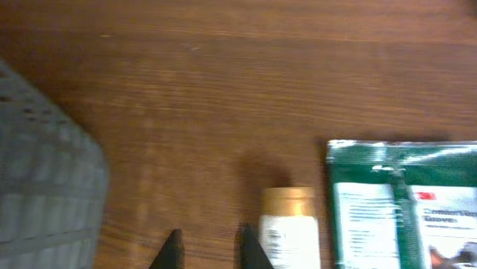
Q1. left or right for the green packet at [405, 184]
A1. right

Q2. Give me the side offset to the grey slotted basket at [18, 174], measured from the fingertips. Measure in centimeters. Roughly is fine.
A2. left by 11cm

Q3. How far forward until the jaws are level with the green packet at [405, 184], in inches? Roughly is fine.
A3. 6in

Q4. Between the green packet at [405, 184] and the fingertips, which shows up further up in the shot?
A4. the green packet at [405, 184]

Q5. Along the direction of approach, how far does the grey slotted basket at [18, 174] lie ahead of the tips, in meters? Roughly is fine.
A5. 0.07m

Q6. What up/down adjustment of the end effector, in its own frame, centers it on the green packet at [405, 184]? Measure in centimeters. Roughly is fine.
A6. down by 9cm

